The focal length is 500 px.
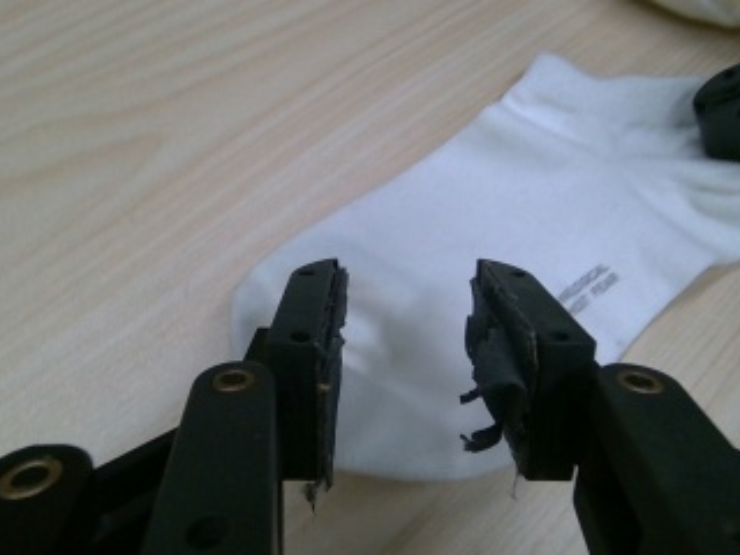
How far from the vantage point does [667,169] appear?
0.533 ft

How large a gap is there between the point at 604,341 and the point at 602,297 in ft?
0.043

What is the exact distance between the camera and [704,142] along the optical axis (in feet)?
0.548

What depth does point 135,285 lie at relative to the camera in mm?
137

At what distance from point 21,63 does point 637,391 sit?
205 millimetres

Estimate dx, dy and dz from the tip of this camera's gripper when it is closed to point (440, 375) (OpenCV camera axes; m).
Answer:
(0.008, 0.016, 0.005)

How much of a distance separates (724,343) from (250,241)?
13.9 cm

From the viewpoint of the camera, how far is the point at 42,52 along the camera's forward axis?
0.172 metres

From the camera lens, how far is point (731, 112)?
0.516 feet

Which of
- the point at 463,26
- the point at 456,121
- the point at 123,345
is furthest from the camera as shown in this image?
the point at 463,26

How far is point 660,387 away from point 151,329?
0.381 ft

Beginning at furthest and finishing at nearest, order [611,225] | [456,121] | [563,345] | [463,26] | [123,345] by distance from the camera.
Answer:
[463,26] → [456,121] → [611,225] → [123,345] → [563,345]

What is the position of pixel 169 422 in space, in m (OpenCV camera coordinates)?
(-0.049, 0.035, 0.122)

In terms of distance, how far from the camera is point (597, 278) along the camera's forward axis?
14.5cm

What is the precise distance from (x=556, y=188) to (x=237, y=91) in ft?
0.363

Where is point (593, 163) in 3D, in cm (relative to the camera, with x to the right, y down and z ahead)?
(7.2, -3.7, 16.3)

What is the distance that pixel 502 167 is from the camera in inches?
6.43

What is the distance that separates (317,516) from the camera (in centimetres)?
11.5

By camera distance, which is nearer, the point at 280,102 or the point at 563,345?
the point at 563,345

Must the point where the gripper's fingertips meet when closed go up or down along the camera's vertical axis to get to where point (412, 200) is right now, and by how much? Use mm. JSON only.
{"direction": "up", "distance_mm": 32}

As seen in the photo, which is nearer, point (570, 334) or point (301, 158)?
point (570, 334)

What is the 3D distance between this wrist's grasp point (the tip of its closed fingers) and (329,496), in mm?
48

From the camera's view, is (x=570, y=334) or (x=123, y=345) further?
(x=123, y=345)

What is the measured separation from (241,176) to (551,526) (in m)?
0.128

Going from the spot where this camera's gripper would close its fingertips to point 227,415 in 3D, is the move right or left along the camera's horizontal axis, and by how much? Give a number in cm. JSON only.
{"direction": "left", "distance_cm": 2.6}

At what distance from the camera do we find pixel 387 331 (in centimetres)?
12.3

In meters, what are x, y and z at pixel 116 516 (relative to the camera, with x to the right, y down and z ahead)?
(-0.031, 0.030, 0.061)
